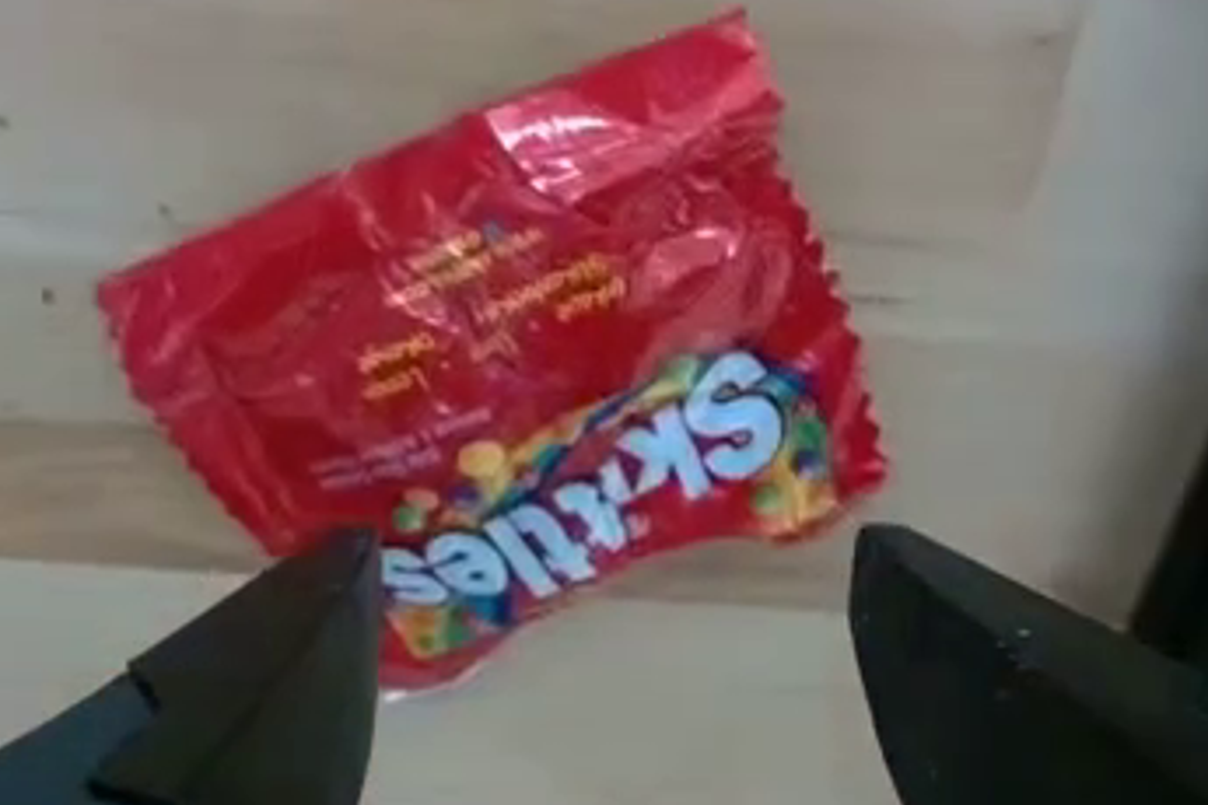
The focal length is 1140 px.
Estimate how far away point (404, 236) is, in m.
0.130
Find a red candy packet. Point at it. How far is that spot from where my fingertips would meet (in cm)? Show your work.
Where the fingertips would meet: pixel (647, 591), depth: about 10.9 cm
Red candy packet: pixel (502, 351), depth: about 13.1 cm
Ahead = object depth - fingertip depth = 13.1 - 10.9 = 2.2 cm
Right of the fingertips: about -1.5 cm
Down from the fingertips: about -2.4 cm
Total distance = sqrt(ahead^2 + right^2 + down^2) = sqrt(2.2^2 + (-1.5)^2 + (-2.4)^2) = 3.6 cm
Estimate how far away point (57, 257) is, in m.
0.133
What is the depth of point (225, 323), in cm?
13.5
